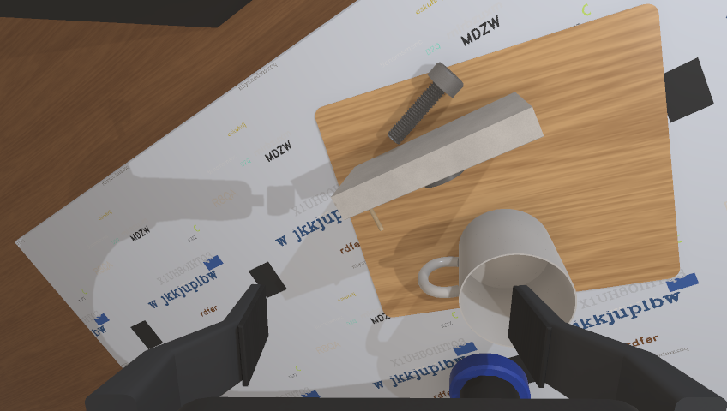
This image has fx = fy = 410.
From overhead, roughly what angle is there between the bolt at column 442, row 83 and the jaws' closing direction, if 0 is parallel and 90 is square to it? 51 deg.
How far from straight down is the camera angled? 25 deg.
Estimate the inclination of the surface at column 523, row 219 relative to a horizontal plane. 90 deg.
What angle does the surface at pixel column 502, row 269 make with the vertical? 90 deg.
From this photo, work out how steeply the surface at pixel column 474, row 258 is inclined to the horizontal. 90 deg.
